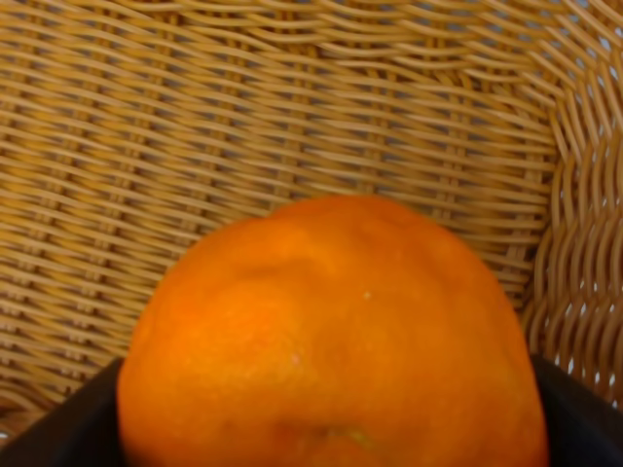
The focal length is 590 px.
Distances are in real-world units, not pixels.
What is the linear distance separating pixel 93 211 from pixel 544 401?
5.57 inches

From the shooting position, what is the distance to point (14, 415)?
0.176 meters

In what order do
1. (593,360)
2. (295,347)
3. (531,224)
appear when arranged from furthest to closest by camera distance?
1. (531,224)
2. (593,360)
3. (295,347)

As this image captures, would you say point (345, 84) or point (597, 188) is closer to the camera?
point (597, 188)

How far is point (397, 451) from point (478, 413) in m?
0.012

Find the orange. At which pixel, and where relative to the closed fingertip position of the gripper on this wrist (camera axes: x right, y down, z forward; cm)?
(332,331), offset (0.0, -1.7, -4.0)

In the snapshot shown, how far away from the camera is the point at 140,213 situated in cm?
18.7

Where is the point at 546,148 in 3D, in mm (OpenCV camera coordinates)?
(70, -26, 179)

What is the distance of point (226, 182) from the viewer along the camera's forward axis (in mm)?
187

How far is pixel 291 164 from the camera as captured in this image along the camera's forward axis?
0.186m

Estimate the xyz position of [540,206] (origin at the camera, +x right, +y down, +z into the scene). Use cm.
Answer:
(6.8, -0.9, 17.9)

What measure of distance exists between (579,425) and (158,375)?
0.066 meters

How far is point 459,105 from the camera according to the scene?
18.2 centimetres

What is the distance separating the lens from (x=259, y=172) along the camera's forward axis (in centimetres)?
18.6

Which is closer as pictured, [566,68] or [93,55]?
[566,68]

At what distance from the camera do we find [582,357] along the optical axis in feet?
0.520

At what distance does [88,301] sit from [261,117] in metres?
0.078

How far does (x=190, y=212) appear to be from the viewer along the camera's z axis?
0.609 feet
